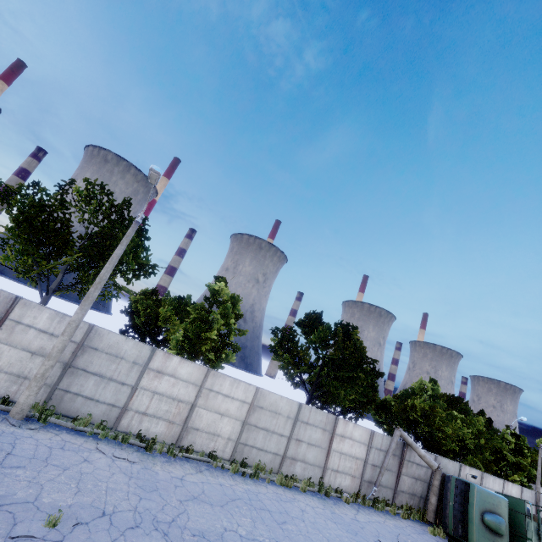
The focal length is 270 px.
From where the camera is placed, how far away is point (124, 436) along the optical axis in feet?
36.7

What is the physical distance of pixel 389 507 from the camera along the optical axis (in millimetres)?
16266

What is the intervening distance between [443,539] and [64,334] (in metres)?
22.2

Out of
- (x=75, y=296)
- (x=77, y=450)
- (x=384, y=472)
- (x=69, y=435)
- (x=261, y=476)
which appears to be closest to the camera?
(x=77, y=450)

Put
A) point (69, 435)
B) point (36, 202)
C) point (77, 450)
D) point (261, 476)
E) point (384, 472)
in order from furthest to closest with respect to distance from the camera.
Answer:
point (384, 472) → point (261, 476) → point (36, 202) → point (69, 435) → point (77, 450)

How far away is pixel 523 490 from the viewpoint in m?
23.0

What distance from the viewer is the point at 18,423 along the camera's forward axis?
31.2 feet

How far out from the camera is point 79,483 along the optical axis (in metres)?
7.90

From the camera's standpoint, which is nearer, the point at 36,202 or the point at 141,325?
the point at 36,202

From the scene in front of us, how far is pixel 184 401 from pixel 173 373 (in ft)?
4.82

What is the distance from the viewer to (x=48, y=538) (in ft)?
19.4

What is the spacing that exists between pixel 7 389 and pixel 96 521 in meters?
7.32

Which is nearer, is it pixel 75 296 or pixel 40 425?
pixel 40 425

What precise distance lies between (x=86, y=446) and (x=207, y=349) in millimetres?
6262

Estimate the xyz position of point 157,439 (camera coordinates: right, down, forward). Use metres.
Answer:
(-5.13, 7.56, 12.20)

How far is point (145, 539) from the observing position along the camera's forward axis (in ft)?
22.6

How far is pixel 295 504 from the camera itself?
12102 mm

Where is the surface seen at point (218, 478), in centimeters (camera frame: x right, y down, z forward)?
(-223, 885, 1158)

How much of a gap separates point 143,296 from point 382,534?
18100mm

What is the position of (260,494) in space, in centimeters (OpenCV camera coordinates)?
(-46, 962, 1168)

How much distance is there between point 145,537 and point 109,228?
1424cm

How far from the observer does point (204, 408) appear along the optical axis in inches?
532

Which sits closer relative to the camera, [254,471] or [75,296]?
[254,471]
